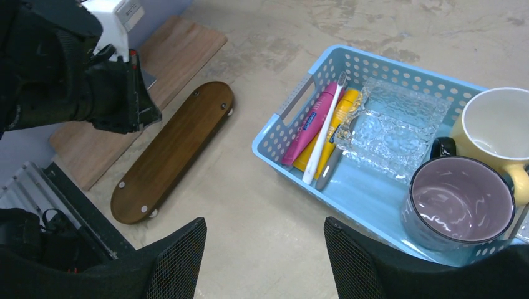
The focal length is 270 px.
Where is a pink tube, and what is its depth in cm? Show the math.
Pixel: (309, 128)
Edge pixels: (287, 164), (336, 84)
Span in the image = √((336 − 287)² + (164 − 84)²) = 94 px
Physical span ≈ 14.6 cm
Depth = focal length × physical span ÷ span in the image = 270 × 14.6 ÷ 94 = 41.9 cm
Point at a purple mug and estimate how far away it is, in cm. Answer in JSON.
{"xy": [458, 207], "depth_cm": 32.9}
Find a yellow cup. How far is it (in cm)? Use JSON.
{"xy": [489, 135], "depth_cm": 32.8}
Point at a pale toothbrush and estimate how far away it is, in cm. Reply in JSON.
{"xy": [311, 168], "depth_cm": 39.7}
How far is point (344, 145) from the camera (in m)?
0.341
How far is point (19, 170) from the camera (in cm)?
62.9
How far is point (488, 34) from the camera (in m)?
0.427
